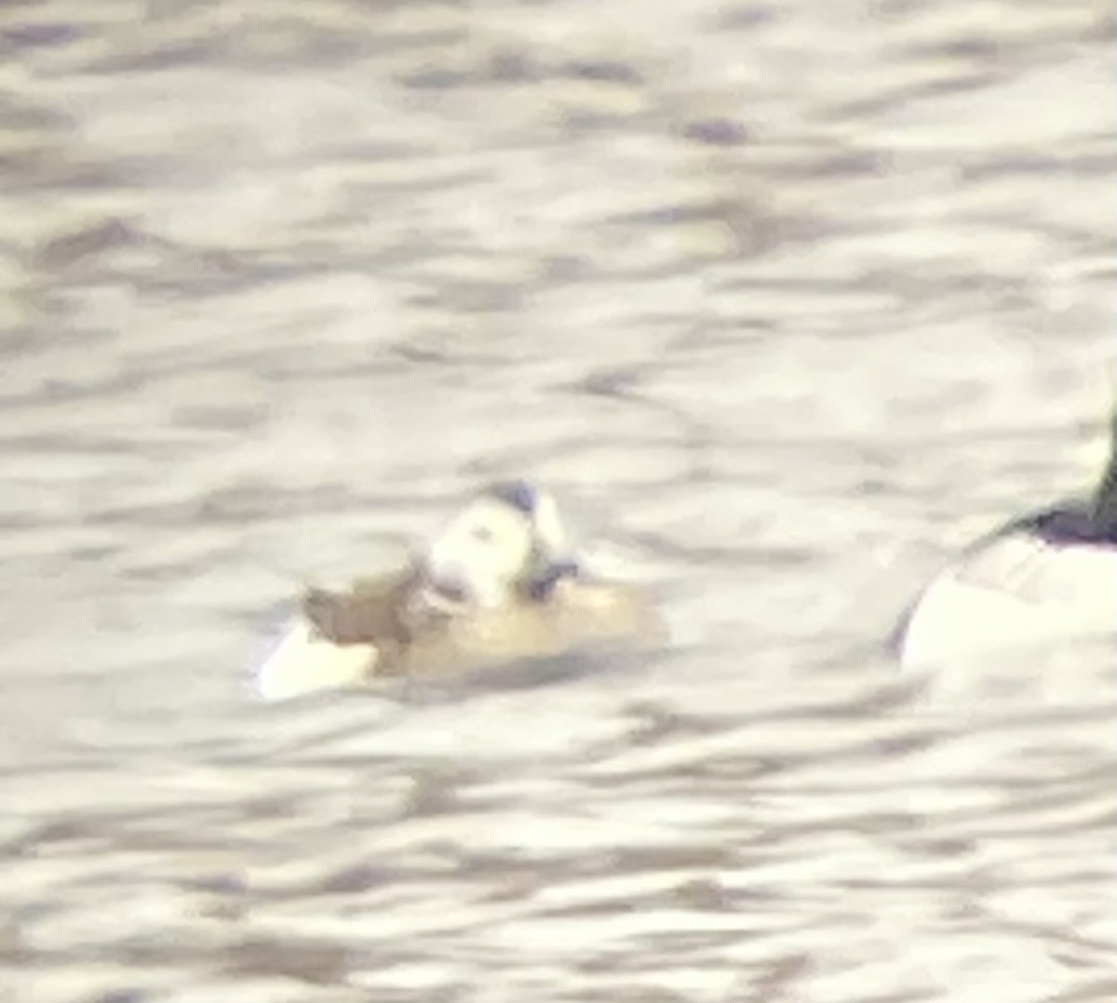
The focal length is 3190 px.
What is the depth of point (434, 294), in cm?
281.0
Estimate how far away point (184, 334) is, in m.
2.804
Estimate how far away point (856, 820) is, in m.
2.910
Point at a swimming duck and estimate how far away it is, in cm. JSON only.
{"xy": [460, 605], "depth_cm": 287.6}
